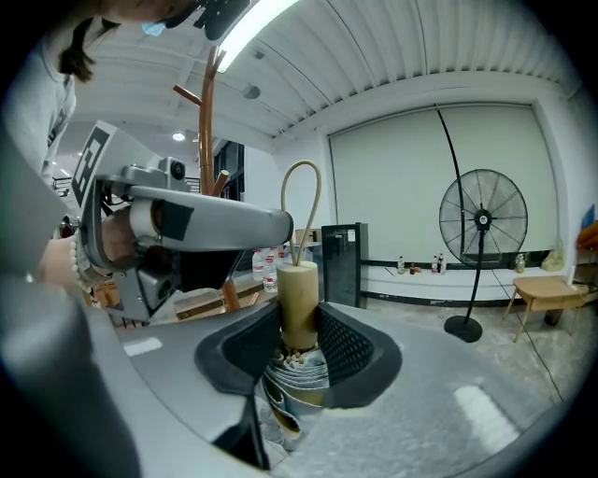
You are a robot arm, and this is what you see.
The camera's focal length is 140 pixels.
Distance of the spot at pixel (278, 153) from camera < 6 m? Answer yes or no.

Yes

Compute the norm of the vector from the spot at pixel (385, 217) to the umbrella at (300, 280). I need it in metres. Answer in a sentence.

The spot at pixel (385, 217) and the umbrella at (300, 280) are 1.98 m apart.

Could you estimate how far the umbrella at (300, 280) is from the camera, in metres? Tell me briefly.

The depth of the umbrella at (300, 280) is 0.10 m.

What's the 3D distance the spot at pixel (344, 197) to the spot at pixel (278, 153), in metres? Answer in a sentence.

The estimated distance from the spot at pixel (278, 153) to the spot at pixel (344, 197) is 1.59 m.

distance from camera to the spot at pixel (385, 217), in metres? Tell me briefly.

The spot at pixel (385, 217) sits 1.70 m from the camera.

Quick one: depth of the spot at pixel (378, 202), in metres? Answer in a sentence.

The spot at pixel (378, 202) lies at roughly 1.73 m from the camera.

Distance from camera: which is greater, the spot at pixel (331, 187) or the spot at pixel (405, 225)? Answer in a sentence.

For the spot at pixel (331, 187) versus the spot at pixel (405, 225), the deeper object is the spot at pixel (331, 187).

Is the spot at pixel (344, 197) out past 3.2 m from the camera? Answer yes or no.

No

